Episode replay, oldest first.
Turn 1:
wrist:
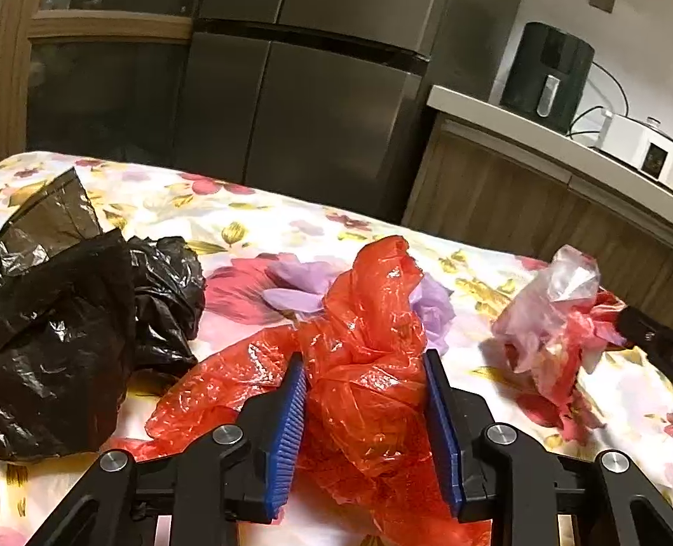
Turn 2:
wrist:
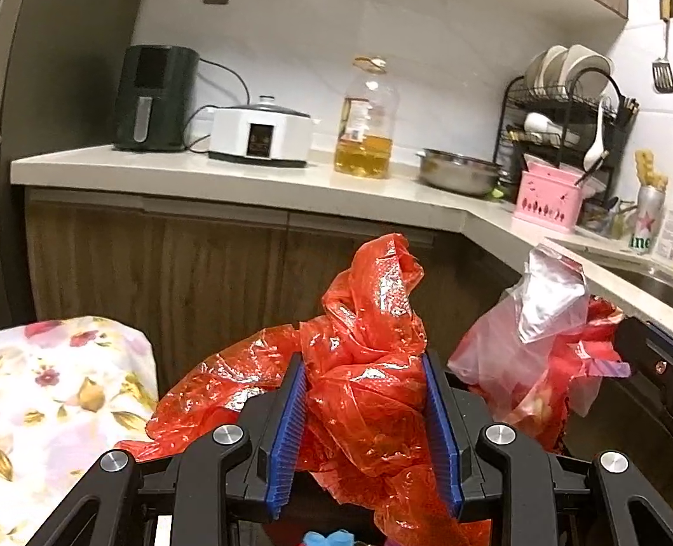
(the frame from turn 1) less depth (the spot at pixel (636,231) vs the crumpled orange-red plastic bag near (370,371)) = The crumpled orange-red plastic bag near (370,371)
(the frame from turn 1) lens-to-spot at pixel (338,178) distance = 81.4 centimetres
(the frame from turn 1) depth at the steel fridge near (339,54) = 71.0 centimetres
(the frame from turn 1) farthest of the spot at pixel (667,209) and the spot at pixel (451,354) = The spot at pixel (667,209)
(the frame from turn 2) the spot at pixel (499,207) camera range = 94.0 centimetres
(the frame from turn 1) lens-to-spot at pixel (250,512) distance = 6.2 centimetres
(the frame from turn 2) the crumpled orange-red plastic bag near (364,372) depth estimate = 10.8 centimetres
